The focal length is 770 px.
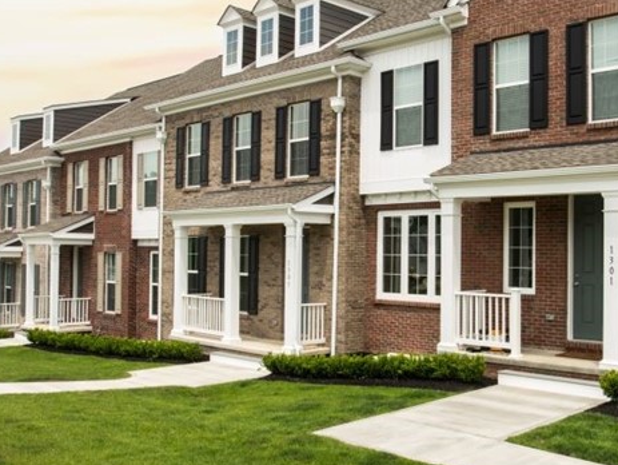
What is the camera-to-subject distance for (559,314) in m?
13.3

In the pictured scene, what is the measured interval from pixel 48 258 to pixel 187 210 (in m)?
10.2

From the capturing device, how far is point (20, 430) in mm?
10364

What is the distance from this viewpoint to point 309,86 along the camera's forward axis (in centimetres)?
1823

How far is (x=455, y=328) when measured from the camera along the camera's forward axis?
1386 cm

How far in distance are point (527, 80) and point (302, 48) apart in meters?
7.54

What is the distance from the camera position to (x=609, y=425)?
971cm

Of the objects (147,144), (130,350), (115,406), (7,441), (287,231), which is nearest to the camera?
(7,441)

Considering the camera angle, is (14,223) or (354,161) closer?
(354,161)

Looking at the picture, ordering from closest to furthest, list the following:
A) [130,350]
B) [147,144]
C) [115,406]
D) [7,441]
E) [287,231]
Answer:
[7,441], [115,406], [287,231], [130,350], [147,144]

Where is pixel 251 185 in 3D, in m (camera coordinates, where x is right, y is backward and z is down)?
(-1.41, -19.99, -1.23)

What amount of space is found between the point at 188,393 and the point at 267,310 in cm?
542

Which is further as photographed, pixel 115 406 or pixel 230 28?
pixel 230 28

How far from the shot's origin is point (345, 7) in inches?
758

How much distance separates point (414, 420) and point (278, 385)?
468 centimetres

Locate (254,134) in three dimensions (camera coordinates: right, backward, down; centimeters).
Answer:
(-135, -2005, -254)

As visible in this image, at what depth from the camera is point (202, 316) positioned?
67.4 ft

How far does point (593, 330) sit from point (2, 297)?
27011 mm

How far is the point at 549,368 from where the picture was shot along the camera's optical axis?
39.2ft

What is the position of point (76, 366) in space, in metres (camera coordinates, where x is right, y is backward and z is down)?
(-5.23, -18.66, 3.05)

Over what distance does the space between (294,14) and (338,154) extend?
5.35 meters

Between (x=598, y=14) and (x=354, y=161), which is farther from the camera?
(x=354, y=161)

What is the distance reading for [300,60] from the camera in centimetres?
1886
